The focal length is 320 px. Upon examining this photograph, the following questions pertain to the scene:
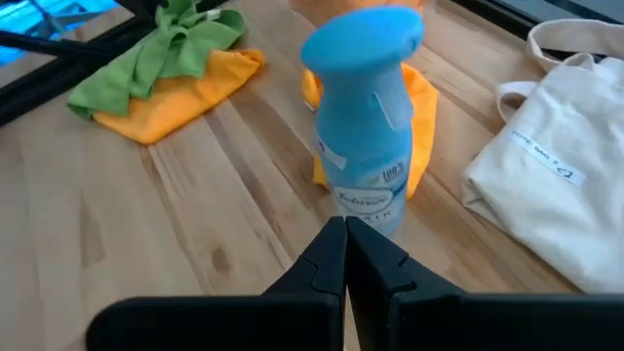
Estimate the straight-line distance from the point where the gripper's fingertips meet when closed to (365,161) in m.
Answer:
0.066

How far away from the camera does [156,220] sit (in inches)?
15.10

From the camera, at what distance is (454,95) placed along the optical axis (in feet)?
1.291

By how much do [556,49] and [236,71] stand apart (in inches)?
16.30

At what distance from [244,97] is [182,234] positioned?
20.9cm

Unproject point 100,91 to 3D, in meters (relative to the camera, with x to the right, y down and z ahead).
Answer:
(-0.320, -0.125, 0.461)

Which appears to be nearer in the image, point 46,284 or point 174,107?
point 46,284

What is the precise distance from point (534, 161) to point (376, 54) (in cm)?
25.5

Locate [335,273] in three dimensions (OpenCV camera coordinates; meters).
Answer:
(0.004, 0.021, 0.067)

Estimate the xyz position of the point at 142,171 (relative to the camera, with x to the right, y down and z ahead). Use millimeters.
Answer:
(-238, -7, 426)

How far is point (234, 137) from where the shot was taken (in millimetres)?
425

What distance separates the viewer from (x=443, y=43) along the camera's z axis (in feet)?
1.441

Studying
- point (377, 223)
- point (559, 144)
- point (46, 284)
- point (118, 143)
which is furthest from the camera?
point (118, 143)

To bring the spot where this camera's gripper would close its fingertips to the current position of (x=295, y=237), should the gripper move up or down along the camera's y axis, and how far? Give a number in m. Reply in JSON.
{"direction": "down", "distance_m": 0.048}

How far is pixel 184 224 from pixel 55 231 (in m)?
0.185

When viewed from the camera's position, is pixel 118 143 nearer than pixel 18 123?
Yes

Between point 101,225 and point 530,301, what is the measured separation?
47.0cm

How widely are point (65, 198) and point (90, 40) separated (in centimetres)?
31.6

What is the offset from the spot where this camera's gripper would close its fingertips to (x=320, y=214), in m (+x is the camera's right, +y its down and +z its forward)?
(-0.008, 0.023, 0.240)

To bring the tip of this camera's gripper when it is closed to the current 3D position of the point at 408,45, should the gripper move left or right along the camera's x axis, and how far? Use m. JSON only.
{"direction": "right", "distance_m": 0.021}

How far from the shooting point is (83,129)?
492 mm

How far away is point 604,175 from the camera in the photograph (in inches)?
10.75

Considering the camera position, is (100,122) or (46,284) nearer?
(46,284)

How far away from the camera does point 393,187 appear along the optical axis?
198 mm

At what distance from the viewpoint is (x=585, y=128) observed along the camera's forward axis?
28.7 centimetres

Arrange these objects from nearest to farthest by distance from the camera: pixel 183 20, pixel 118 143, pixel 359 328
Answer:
pixel 359 328
pixel 118 143
pixel 183 20

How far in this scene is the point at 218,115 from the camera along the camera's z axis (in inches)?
17.74
